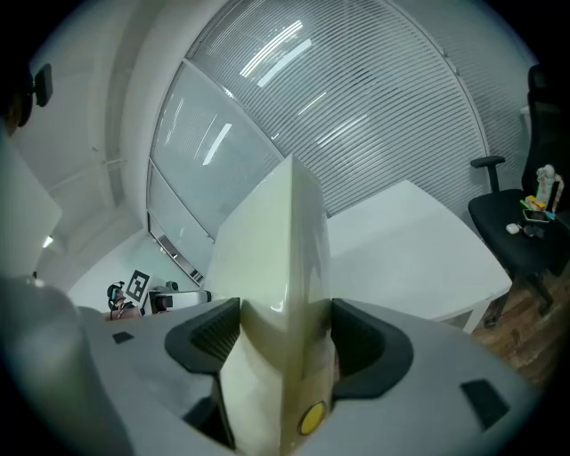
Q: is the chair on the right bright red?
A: No, it's black.
Q: Compare point (165, 258) with point (241, 166): which one is closer to the camera?
A: point (241, 166)
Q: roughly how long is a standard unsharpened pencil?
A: A standard unsharpened pencil is about 19 cm long.
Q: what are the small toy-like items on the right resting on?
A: They're resting on the seat of the black office chair.
Q: i need the depth for point (205, 150)
Give it in centimeters. Roughly is fine.
A: 75 centimetres
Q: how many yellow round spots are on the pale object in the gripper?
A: There is one yellow round spot on it.
Q: I need to know: is the spot at (280, 295) over 20 centimetres from the camera? Write 1 for yes and 0 for no.
A: 0
